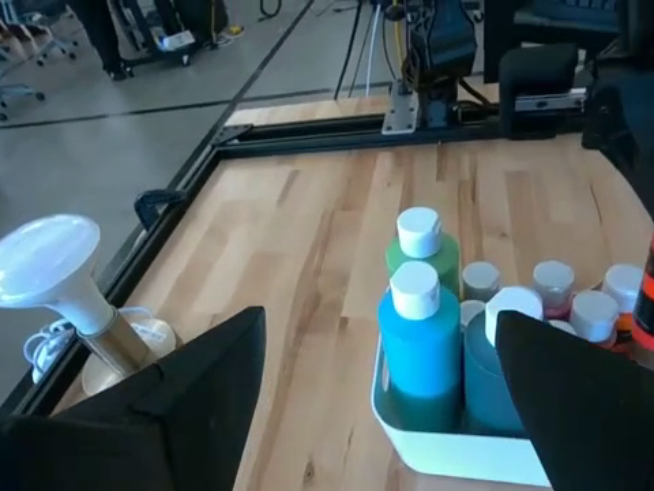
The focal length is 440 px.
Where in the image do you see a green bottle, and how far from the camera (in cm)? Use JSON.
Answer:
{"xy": [425, 251], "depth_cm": 28.1}

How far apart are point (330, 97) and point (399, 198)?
8.138 feet

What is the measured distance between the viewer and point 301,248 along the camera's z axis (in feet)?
1.78

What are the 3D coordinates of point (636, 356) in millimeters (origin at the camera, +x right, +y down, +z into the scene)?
(232, 83, 320)

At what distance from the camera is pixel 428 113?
2.084 feet

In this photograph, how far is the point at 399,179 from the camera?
0.60 metres

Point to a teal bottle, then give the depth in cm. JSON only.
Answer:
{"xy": [420, 352], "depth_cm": 25.1}

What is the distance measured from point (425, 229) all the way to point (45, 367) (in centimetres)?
43.4

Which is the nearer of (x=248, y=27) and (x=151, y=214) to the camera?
(x=151, y=214)

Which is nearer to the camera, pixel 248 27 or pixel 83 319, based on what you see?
pixel 83 319

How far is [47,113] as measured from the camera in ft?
12.22

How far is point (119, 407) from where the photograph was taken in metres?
0.06

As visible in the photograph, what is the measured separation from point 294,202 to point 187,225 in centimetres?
15.8

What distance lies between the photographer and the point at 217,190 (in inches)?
26.98

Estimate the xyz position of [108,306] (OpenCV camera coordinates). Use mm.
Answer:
(-199, 55, 405)

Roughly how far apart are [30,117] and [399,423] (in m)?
4.40

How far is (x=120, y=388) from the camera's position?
68 millimetres

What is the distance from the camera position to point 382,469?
0.33 metres

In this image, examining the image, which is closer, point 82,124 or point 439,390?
point 439,390
